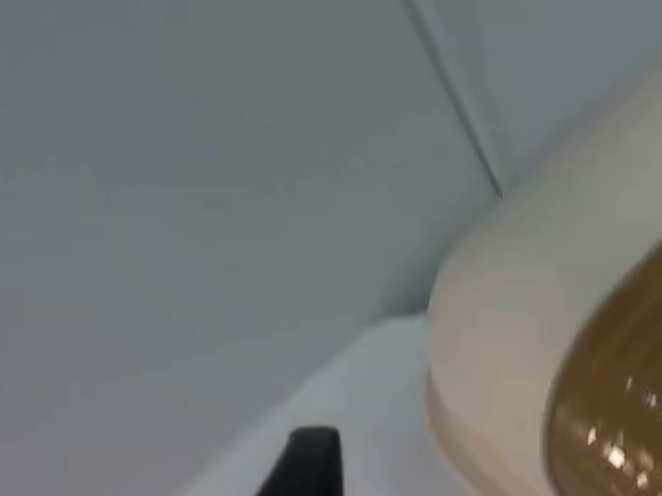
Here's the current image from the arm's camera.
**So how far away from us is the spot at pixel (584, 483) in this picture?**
Roughly 322 millimeters from the viewpoint.

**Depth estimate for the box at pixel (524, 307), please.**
The box at pixel (524, 307) sits about 328 millimeters away.

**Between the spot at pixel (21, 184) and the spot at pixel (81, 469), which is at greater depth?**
The spot at pixel (81, 469) lies farther out.

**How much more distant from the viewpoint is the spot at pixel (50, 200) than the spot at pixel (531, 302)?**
Around 174 millimeters deeper.

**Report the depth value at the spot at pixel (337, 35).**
About 533 millimeters from the camera.

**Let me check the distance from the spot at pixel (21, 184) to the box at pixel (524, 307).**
They're about 284 millimeters apart.

